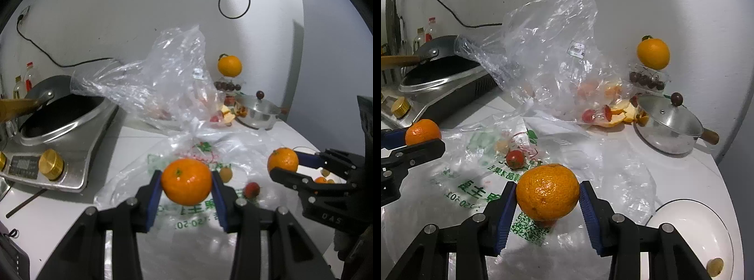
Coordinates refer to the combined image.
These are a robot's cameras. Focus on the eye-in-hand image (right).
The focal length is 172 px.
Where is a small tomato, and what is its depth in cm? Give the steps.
Location: (515, 158)
Endpoints: (515, 149), (515, 169)
Size in the image = 169 - 149 = 20 px
Real size: about 2.8 cm
Distance = focal length * real size / size in the image = 172 * 2.8 / 20 = 24.1 cm
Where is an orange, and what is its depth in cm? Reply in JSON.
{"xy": [653, 53], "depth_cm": 33.8}
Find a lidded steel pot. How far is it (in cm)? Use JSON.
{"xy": [668, 127], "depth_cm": 24.8}
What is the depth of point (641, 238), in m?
0.063
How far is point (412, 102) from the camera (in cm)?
24.7
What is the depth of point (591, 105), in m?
0.315
